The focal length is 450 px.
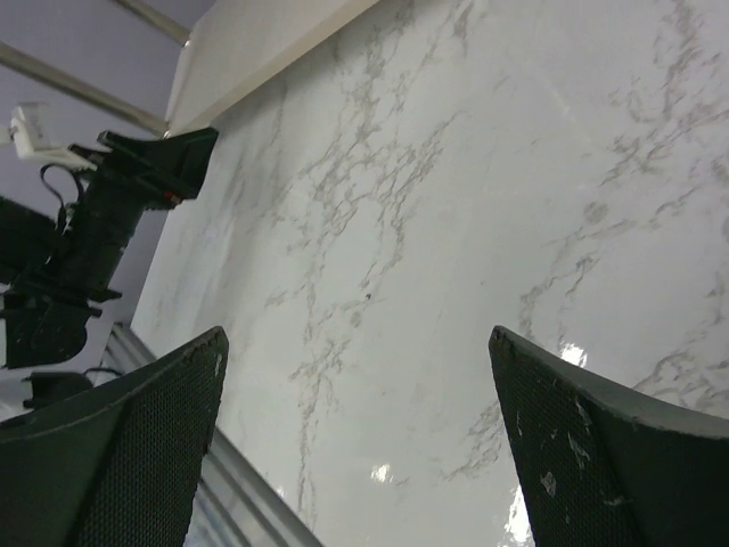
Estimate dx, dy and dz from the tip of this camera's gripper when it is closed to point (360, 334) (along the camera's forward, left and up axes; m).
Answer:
(0.213, 0.000, -0.028)

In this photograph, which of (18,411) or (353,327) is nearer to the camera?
(353,327)

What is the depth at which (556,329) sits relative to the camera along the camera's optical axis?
0.254 meters

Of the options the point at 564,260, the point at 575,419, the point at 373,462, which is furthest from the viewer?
the point at 373,462

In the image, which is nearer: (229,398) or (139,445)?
(139,445)

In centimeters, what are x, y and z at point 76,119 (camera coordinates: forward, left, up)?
(69.2, 44.8, 24.4)

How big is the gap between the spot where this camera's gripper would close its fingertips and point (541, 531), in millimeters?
75

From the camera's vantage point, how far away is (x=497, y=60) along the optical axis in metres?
0.331

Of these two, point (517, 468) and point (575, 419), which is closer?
point (575, 419)

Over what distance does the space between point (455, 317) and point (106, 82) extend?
70.9 centimetres

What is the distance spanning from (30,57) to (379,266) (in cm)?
50.1

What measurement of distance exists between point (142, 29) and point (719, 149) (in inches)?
32.03

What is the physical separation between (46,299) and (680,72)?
1.691 feet

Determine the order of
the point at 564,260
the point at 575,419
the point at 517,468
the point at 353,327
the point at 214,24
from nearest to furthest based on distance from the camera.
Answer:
the point at 575,419
the point at 517,468
the point at 564,260
the point at 353,327
the point at 214,24

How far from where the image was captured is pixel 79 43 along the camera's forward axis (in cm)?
67.4

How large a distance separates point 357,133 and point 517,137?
17.5cm

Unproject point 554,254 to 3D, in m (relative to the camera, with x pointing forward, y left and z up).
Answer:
(0.265, -0.115, 0.012)

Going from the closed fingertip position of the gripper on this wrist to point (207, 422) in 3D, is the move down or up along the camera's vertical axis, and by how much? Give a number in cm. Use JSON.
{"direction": "down", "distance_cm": 2.2}

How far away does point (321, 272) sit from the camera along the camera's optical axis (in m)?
0.416

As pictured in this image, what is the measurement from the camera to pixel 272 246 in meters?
0.487

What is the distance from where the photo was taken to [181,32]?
663 millimetres

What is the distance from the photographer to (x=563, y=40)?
295 millimetres

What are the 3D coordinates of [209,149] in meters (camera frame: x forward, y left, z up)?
(0.475, 0.164, 0.134)

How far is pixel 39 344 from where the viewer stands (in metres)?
0.413

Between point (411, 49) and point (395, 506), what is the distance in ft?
1.237

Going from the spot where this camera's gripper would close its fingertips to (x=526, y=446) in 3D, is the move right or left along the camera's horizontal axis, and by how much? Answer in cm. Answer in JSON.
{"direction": "right", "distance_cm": 4.5}

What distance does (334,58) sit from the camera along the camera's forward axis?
49.3cm
